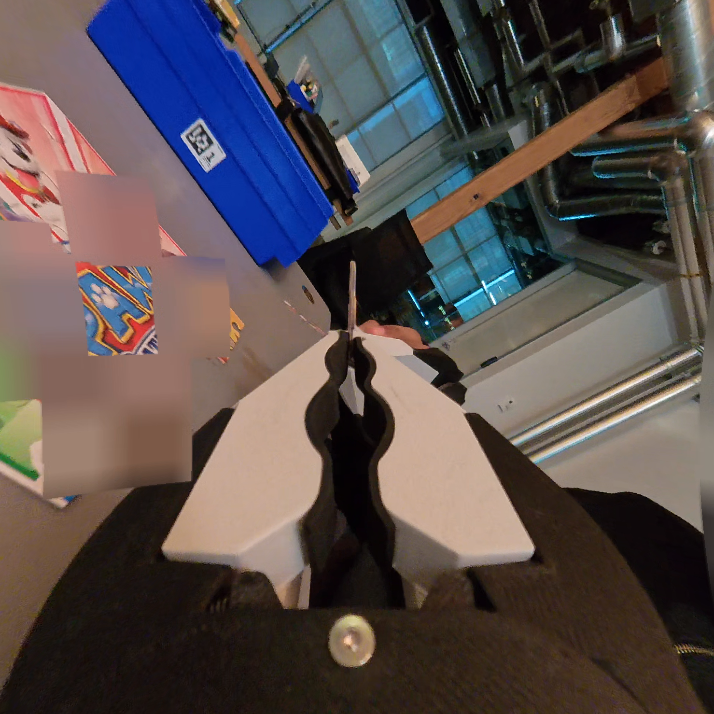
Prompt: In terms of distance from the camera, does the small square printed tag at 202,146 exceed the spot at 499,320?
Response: No.

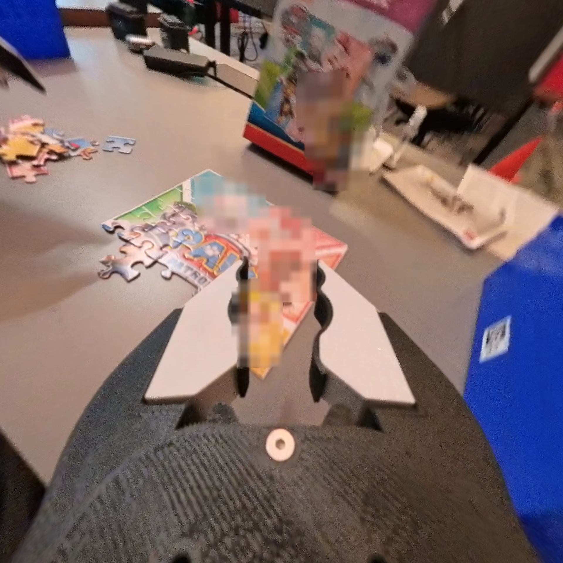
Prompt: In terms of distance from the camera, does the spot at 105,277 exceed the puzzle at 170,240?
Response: No.

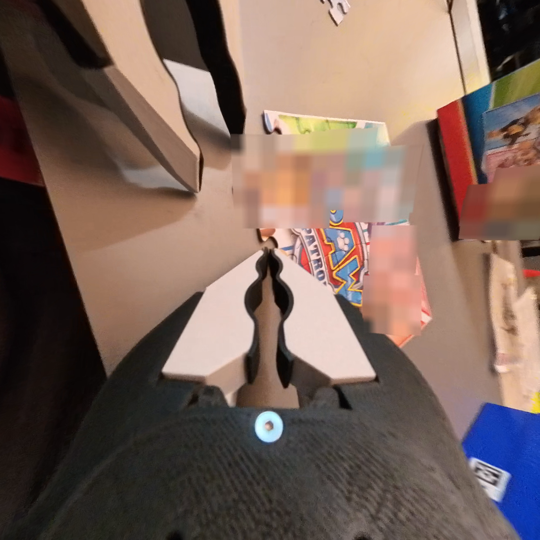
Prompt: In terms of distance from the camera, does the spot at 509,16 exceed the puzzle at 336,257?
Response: Yes.

